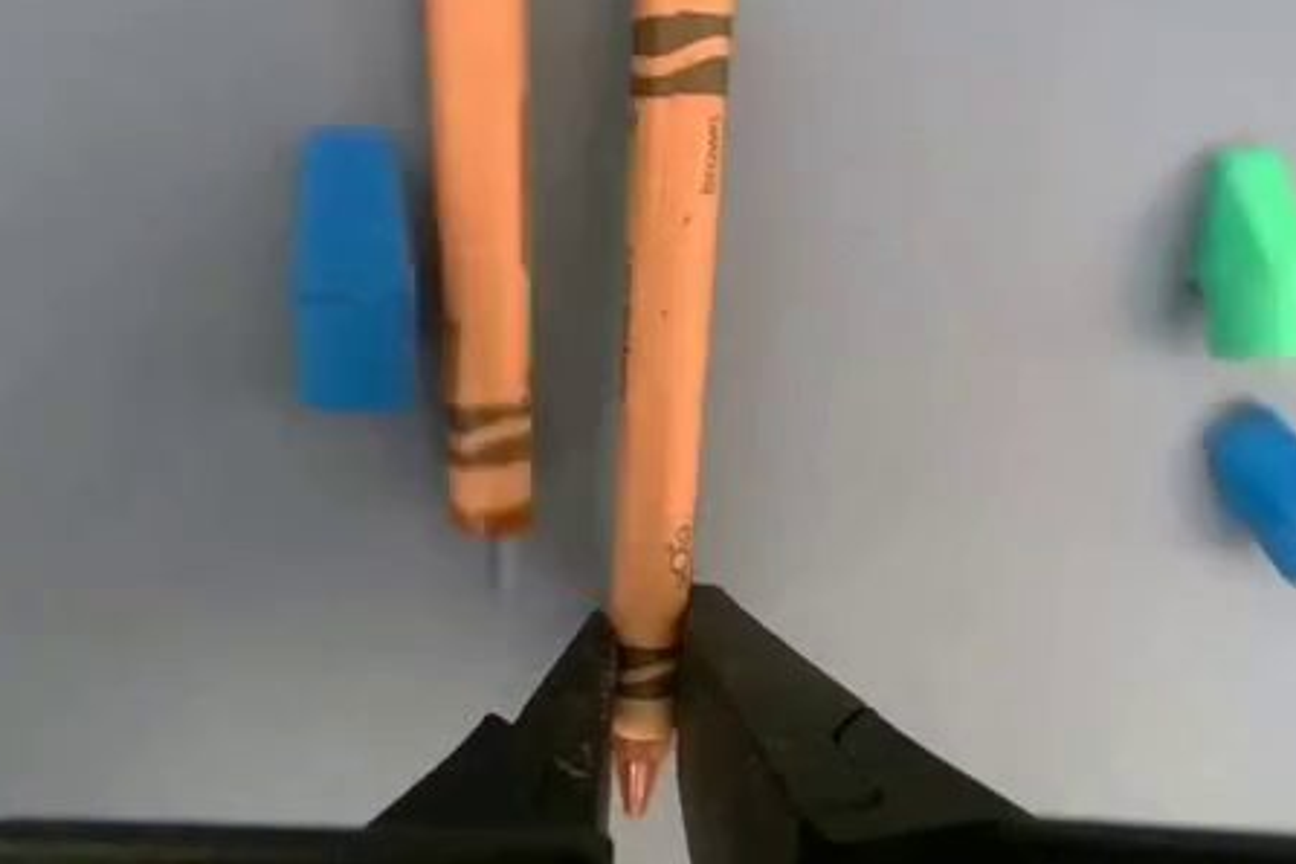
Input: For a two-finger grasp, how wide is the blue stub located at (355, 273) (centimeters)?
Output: 1.1 cm
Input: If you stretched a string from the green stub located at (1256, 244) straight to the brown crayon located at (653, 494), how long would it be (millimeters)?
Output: 81 mm
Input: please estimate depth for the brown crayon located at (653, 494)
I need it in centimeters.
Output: 9.4 cm
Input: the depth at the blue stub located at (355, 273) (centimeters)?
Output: 8.8 cm
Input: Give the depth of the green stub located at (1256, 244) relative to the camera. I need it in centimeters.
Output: 11.0 cm
